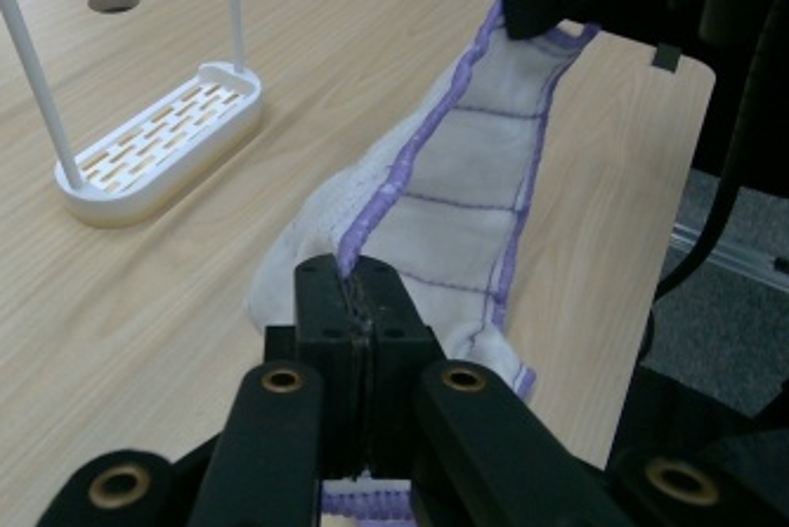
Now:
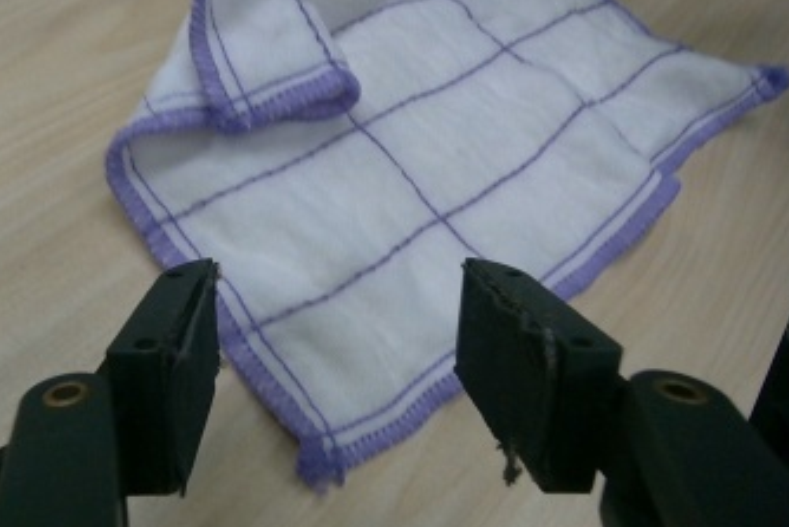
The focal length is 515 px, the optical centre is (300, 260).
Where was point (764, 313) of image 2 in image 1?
[600, 412]
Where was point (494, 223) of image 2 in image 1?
hidden
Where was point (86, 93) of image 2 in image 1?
[98, 367]
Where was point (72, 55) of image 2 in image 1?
[84, 340]
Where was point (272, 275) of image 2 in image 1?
hidden
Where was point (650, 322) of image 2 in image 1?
hidden
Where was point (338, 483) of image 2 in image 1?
out of view
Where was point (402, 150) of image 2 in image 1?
hidden
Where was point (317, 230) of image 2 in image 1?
hidden
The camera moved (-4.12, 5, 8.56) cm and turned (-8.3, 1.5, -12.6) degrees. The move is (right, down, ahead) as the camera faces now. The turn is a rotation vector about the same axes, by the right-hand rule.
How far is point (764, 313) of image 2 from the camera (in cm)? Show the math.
Same point in image 1: (600, 412)
Lens distortion: small
Corrected for the turn = (600, 412) rotated by (8.3, -1.5, 12.6) degrees = (541, 389)
Disparity in x = 541 - 764 = -223 px
Pixels from centre = 541 - 300 = 241 px
Depth = (focal length * move right - pixels from centre * move ahead) / disparity = (515 * (-4.12) - 241 * 8.56) / (-223) = (-2121.8 - 2062.96) / (-223) = -4184.76 / (-223) = 18.8 cm
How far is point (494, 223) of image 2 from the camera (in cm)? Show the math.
Same point in image 1: hidden, so can't triangulate
Estimated depth ≈ 18.2 cm
